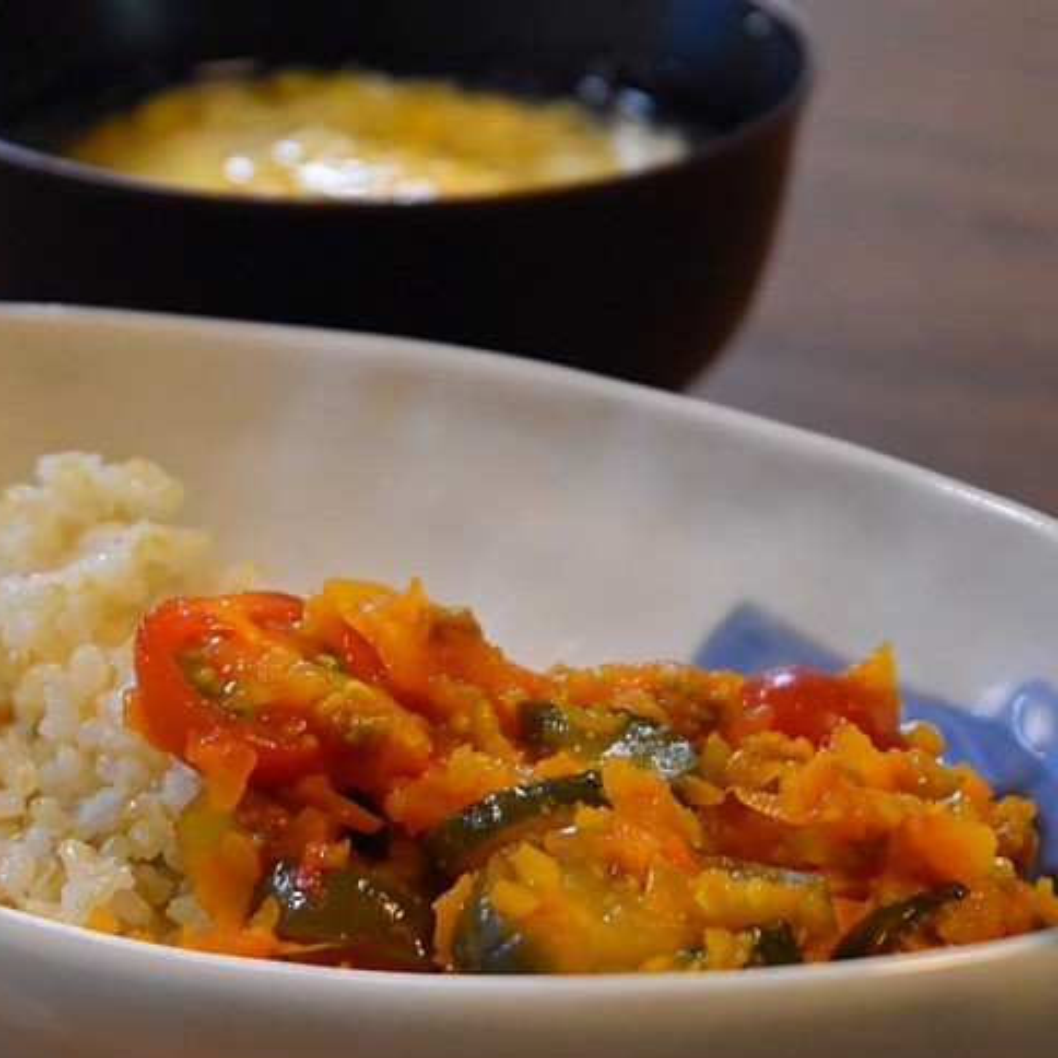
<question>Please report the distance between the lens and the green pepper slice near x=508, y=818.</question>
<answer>30.0 cm</answer>
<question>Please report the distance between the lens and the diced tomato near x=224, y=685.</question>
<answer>31.3 cm</answer>
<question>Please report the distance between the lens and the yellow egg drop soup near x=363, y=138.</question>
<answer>43.9 cm</answer>
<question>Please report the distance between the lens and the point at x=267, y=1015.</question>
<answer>26.2 cm</answer>
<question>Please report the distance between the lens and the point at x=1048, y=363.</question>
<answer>47.4 cm</answer>
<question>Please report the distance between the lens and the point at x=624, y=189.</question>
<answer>37.6 cm</answer>
